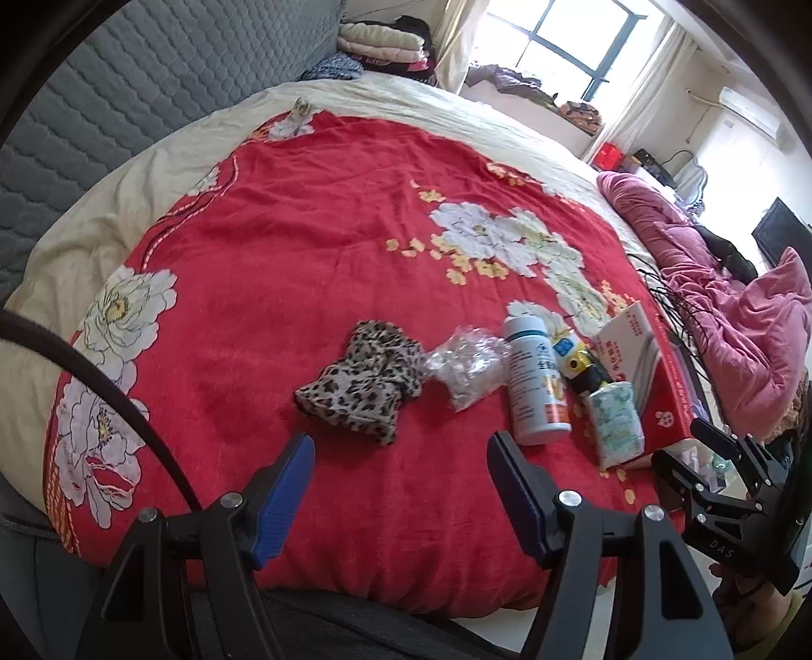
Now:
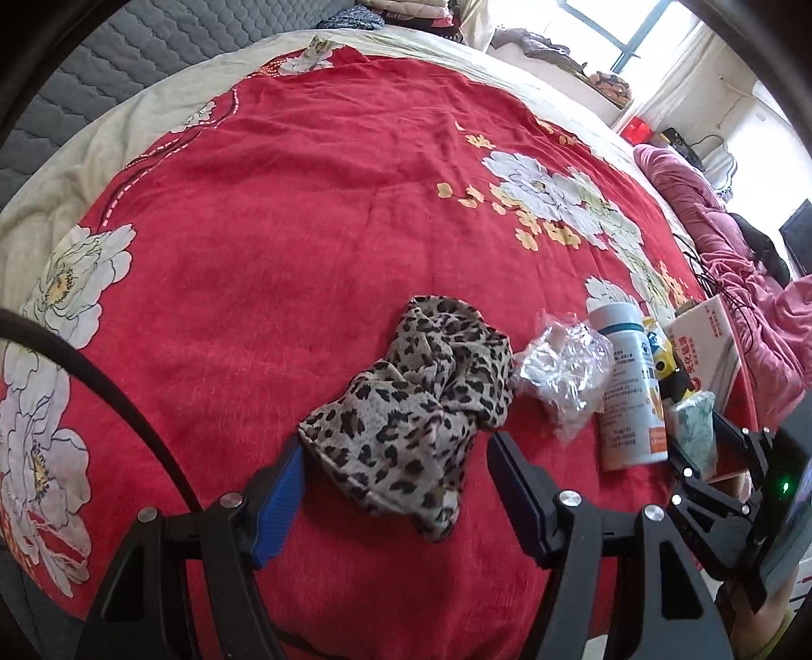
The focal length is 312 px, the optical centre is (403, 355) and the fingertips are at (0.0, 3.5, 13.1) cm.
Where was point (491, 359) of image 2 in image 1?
[407, 355]
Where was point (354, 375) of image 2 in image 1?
[325, 367]
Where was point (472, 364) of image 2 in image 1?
[395, 357]
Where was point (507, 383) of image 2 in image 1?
[419, 369]
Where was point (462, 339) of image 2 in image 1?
[390, 345]
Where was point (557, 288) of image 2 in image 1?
[478, 311]
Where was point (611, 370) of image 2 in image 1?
[507, 363]
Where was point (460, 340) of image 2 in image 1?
[388, 346]
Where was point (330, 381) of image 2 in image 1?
[309, 370]
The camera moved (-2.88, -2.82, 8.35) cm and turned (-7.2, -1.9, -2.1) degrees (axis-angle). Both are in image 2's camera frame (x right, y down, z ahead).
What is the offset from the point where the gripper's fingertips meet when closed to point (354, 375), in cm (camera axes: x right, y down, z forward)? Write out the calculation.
Same point in image 1: (325, 367)
Lens distortion: small
Without the rotation = (325, 367) rotated by (7.2, 1.9, 2.1) degrees = (336, 325)
Disparity in y = 325 − 375 = -50 px
Pixels from centre = 325 − 355 = -30 px
Depth = (focal length × move down − pixels from centre × move ahead) / disparity = (312 × (-2.82) − (-30) × 8.35) / (-50) = (-879.84 − (-250.5)) / (-50) = -629.34 / (-50) = 12.6 cm
Right of the camera = (x − centre x) × depth / focal length = (354 − 403) × 12.6 / 312 = -2.0 cm
Down from the camera = (y − centre y) × depth / focal length = (375 − 355) × 12.6 / 312 = 0.8 cm
Offset = (right, down, depth) − fingertips = (-2.0, 0.8, 12.6) − (0.0, 3.5, 13.1) = (-2.0, -2.7, -0.5) cm
Would the fingertips close on that exact spot? no
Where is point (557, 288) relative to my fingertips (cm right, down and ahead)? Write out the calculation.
Same point in image 1: (478, 311)
Lens distortion: too large to triangulate
Depth ≈ 21.0 cm
Right of the camera ≈ 11.6 cm
Down from the camera ≈ -5.0 cm
Offset = (right, down, depth) − fingertips = (11.6, -5.0, 21.0) − (0.0, 3.5, 13.1) = (11.6, -8.5, 7.9) cm
Would the fingertips close on that exact spot? no
